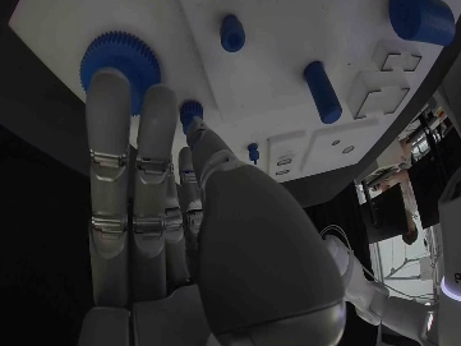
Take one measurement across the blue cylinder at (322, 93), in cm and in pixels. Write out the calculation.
Physical size: about 3.9 cm
Endpoints: (310, 62), (334, 121)
Apparent size = sqrt((334 - 310)^2 + (121 - 62)^2) = 64 px
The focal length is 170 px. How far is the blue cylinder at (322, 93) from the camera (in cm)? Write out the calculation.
Distance = focal length * physical size / apparent size = 170 * 3.9 / 64 = 10.4 cm
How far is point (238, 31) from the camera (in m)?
0.074
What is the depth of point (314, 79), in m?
0.103
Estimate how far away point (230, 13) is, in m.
0.076
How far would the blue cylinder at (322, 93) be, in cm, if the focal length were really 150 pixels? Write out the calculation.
Distance = focal length * physical size / apparent size = 150 * 3.9 / 64 = 9.1 cm
